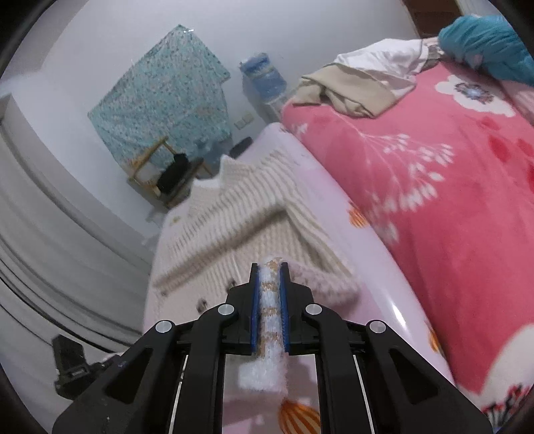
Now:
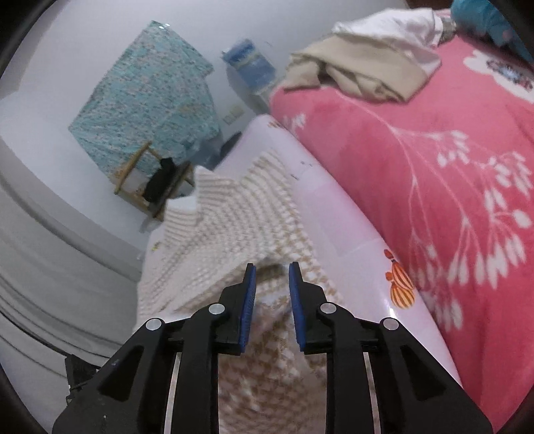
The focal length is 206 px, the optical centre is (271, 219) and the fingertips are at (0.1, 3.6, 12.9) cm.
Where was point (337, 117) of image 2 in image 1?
[328, 126]
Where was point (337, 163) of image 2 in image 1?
[325, 155]
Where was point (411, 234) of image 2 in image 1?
[363, 190]
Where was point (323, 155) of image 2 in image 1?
[316, 150]
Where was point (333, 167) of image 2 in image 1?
[322, 158]
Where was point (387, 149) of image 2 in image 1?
[355, 145]
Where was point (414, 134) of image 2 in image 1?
[373, 136]
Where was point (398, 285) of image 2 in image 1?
[355, 218]
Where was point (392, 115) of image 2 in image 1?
[363, 125]
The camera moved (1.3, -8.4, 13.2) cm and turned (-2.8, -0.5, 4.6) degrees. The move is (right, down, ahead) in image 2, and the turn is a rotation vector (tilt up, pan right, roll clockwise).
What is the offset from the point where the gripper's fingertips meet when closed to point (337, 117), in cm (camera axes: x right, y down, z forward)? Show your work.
Same point in image 1: (328, 126)
Lens distortion: too large to triangulate
Depth ≈ 27.6 cm
Right of the camera ≈ 10.1 cm
Down from the camera ≈ -15.6 cm
Offset = (right, down, depth) − fingertips = (10.1, -15.6, 27.6) − (0.1, 3.6, 12.9) = (10.0, -19.2, 14.7) cm
Between the fingers? no
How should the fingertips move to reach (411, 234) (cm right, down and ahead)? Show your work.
Same point in image 1: (363, 190)
Lens distortion: too large to triangulate
Depth ≈ 16.1 cm
Right of the camera ≈ 13.1 cm
Down from the camera ≈ 1.4 cm
Offset = (right, down, depth) − fingertips = (13.1, 1.4, 16.1) − (0.1, 3.6, 12.9) = (13.0, -2.2, 3.2) cm
Between the fingers? no
